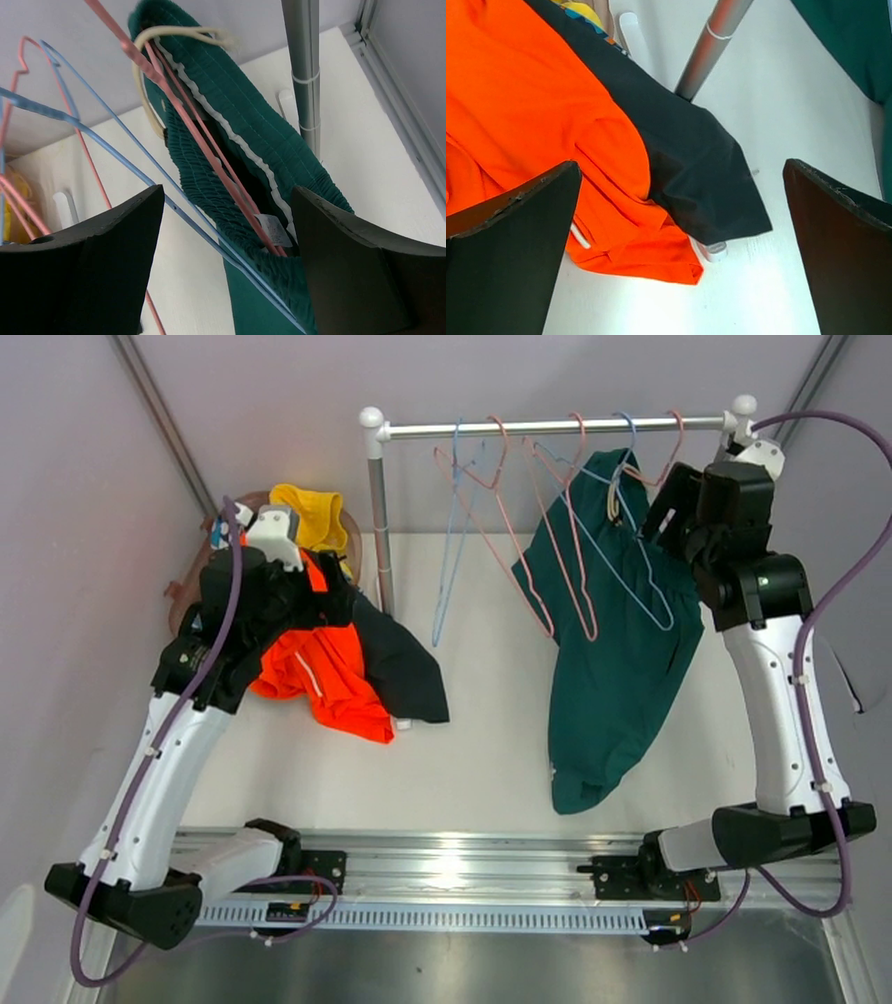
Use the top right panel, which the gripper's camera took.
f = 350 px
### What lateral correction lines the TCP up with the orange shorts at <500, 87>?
15.5 cm left

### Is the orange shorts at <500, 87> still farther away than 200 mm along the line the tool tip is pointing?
no

